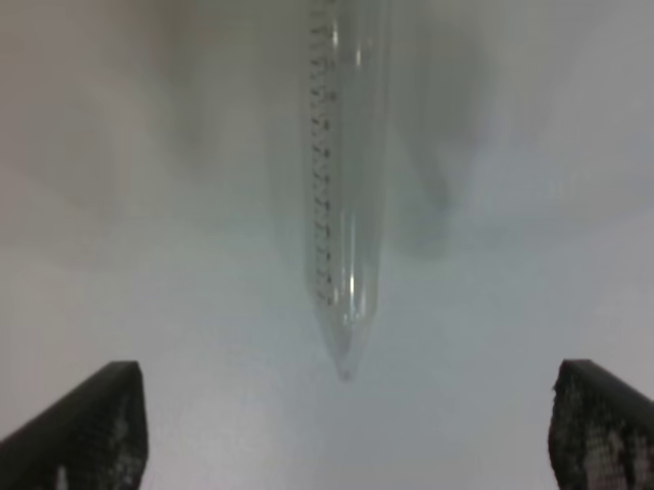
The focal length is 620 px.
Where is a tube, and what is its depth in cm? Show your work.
Pixel: (347, 203)
Edges: (304, 187), (382, 189)
Apparent size = √((382 − 304)² + (189 − 187)²) = 78 px
Real size ≈ 2.0 cm
Depth = focal length × real size / apparent size = 620 × 2.0 / 78 = 15.9 cm
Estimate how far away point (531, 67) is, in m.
0.148
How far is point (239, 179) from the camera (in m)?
0.155
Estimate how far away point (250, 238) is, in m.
0.161
